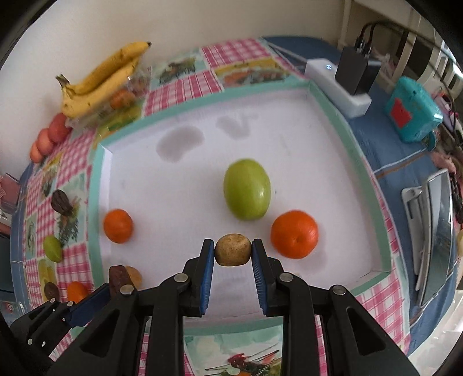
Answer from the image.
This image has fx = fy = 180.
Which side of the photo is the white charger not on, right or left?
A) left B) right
A

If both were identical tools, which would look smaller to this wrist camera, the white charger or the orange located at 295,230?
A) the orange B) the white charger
B

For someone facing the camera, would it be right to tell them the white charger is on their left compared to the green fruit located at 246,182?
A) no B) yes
B

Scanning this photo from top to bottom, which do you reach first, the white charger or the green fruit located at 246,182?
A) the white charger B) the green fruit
A

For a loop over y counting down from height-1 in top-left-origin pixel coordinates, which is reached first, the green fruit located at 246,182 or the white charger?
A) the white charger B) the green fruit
B

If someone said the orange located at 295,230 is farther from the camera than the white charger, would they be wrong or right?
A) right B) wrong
B

